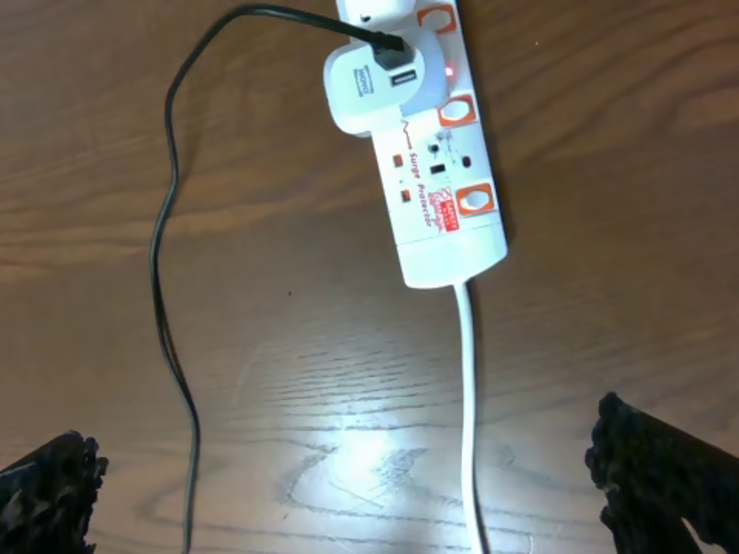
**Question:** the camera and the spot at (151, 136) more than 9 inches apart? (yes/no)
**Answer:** Yes

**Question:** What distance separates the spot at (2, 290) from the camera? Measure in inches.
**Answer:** 16.7

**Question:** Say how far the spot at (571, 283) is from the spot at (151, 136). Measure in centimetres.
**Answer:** 32.0

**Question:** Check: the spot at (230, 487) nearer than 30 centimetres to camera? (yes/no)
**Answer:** No

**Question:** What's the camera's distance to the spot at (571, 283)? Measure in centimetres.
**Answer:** 32.6

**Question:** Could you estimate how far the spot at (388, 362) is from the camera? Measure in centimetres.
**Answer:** 35.8

